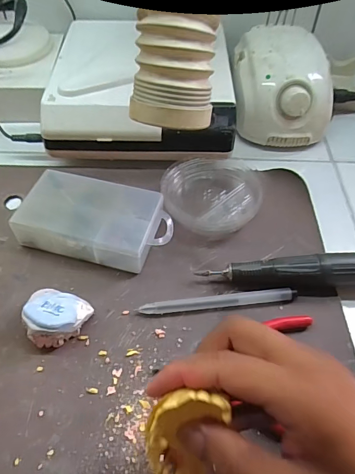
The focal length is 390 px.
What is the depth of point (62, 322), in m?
0.282
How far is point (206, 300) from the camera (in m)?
0.308
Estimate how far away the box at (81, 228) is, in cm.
35.0
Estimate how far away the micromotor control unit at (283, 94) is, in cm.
45.2
